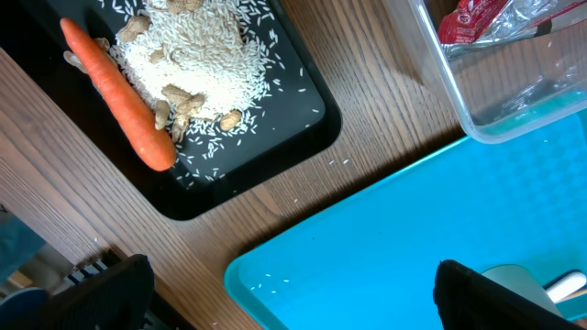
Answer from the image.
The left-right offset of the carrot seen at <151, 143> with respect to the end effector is 12 centimeters to the left.
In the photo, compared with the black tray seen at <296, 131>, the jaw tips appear lower.
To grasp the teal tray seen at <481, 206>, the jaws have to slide right.
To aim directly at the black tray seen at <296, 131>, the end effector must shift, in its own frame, down.
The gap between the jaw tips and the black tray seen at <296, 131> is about 19 centimeters.
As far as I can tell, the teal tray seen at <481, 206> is 31 centimeters from the camera.
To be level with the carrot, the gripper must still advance 17 centimeters.
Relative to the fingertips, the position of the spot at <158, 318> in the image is lower.
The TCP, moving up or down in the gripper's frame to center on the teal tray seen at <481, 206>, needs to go 10 centimeters down.
